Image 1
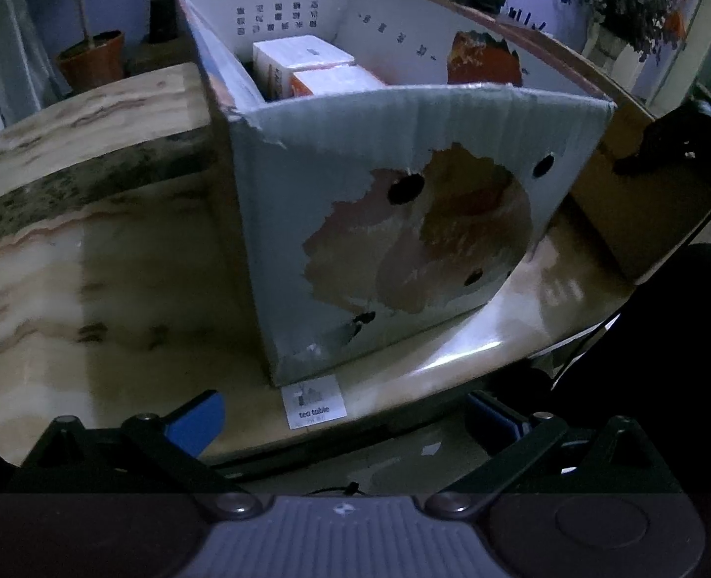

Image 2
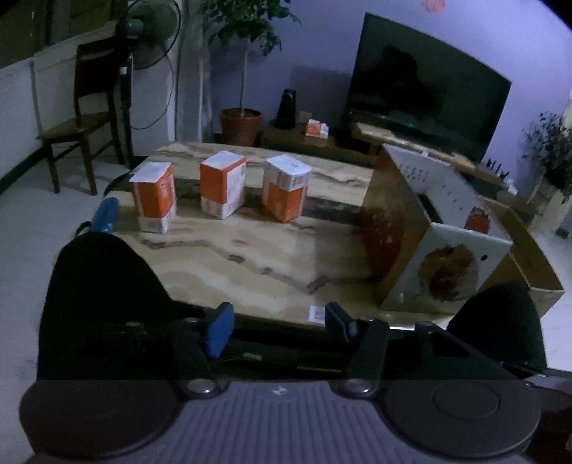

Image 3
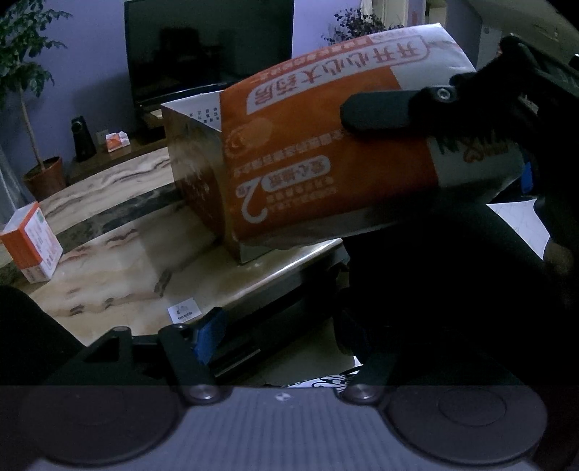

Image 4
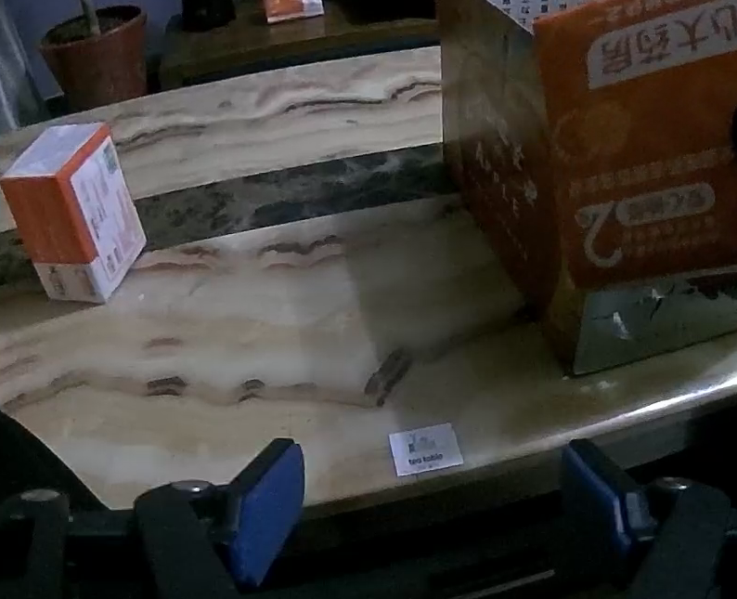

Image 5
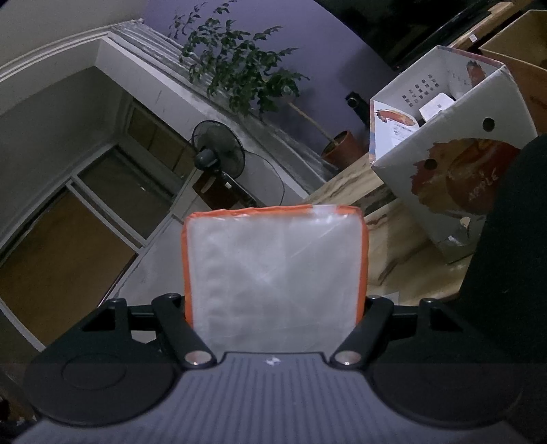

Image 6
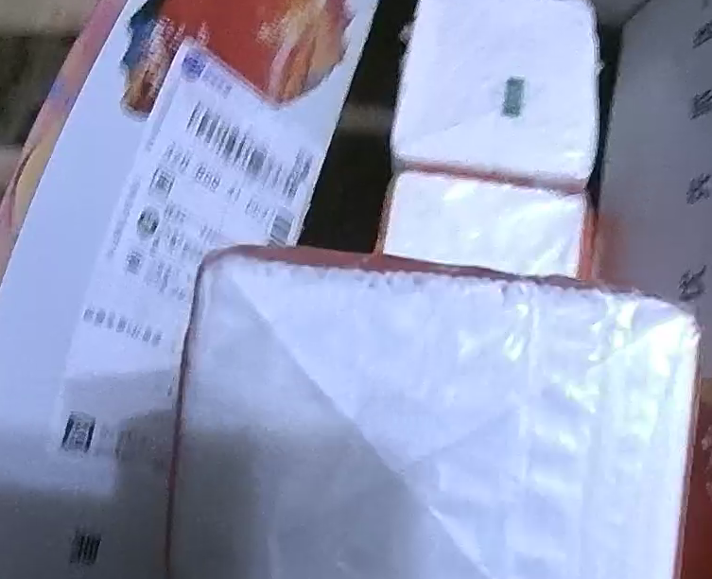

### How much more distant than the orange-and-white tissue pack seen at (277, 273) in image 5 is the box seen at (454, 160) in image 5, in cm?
~14.8 centimeters

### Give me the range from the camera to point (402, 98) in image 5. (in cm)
~47.2 centimeters

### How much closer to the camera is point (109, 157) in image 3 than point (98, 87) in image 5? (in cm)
93.6 centimeters

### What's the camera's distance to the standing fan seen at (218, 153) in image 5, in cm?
~165.3 centimeters

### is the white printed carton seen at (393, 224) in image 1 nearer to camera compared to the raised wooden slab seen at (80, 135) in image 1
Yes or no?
yes

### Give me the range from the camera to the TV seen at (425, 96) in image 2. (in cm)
~121.8 centimeters

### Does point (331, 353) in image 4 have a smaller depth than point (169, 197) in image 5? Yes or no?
yes

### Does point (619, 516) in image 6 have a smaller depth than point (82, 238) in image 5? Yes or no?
yes

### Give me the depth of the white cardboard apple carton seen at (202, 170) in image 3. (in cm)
~38.3 centimeters

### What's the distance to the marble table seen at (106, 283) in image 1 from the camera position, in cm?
~28.9 centimeters

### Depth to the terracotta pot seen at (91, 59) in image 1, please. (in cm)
~77.5 centimeters

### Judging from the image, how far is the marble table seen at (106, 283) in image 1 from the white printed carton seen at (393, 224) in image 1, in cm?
~28.4 centimeters

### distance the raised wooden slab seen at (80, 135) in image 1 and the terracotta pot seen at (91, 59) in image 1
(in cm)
~73.6 centimeters

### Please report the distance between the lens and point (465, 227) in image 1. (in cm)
~18.3 centimeters

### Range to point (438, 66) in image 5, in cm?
~38.6 centimeters

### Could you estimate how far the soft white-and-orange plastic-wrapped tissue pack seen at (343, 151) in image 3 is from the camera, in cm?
~9.4 centimeters

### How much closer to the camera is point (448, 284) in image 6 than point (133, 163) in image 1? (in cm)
30.0 centimeters

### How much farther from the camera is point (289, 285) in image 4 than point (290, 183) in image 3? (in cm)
47.0 centimeters

